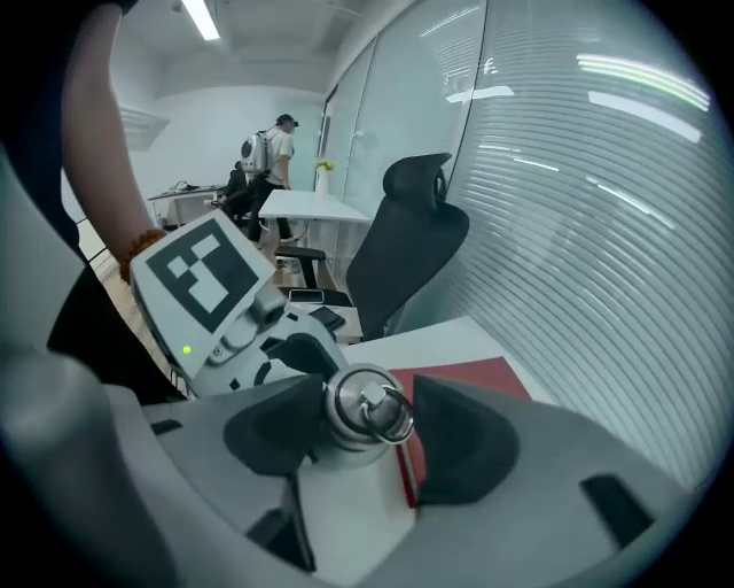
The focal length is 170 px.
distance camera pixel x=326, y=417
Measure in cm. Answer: The z-distance from the camera to pixel x=326, y=417 is 8.7 cm.
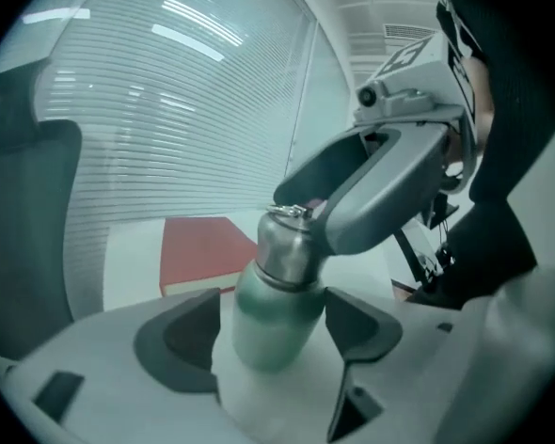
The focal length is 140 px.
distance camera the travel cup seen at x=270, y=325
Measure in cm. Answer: The z-distance from the camera to the travel cup seen at x=270, y=325 is 7.2 cm.
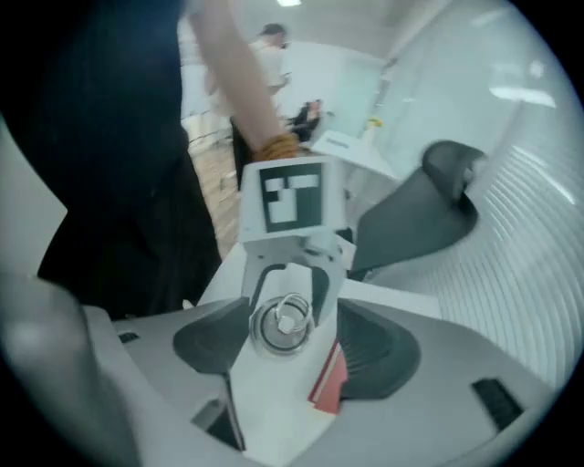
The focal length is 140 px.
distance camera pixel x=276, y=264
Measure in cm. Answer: The z-distance from the camera to pixel x=276, y=264 is 14.8 cm.
